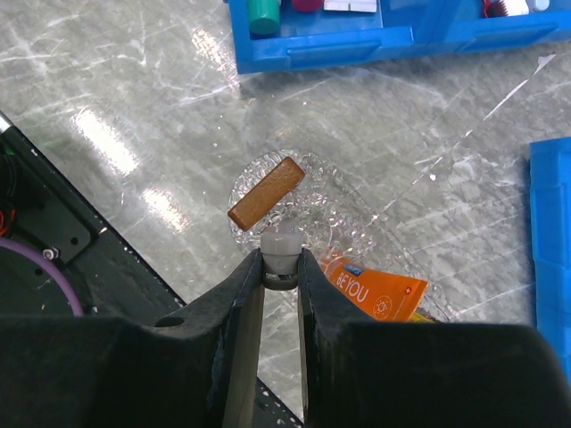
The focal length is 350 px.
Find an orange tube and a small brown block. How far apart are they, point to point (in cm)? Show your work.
Orange tube: at (379, 299), depth ≈ 19.6 cm
Small brown block: at (265, 192), depth ≈ 24.2 cm
Difference across the image ≈ 9.2 cm
Depth difference = 24.2 - 19.6 = 4.6 cm
Straight-line distance = √(difference across the image² + depth difference²) = √(9.2² + 4.6²) = 10.3 cm
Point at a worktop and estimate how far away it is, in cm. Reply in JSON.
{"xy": [116, 107], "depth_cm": 30.6}
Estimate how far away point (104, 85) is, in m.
0.30
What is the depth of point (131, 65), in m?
0.30
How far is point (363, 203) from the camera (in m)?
0.34
